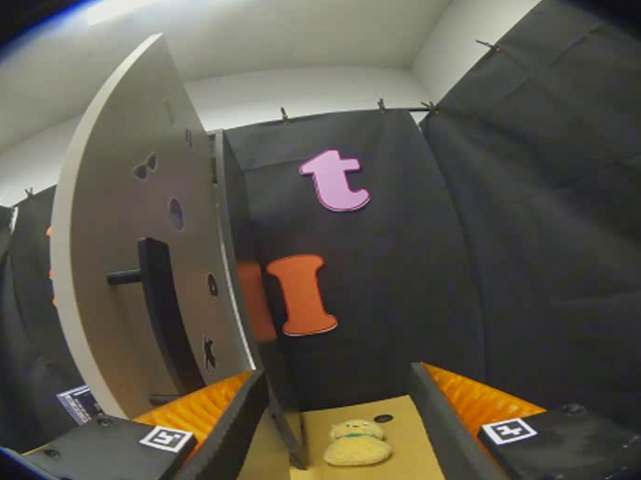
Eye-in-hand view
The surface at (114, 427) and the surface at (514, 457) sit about 4.6 in from each other.
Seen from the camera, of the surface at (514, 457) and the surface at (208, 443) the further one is the surface at (208, 443).
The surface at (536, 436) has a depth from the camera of 2.0 in.
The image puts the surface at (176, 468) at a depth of 2.0 in.
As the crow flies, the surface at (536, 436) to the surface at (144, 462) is 4.2 in.
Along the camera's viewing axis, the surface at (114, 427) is 2.4 in out.
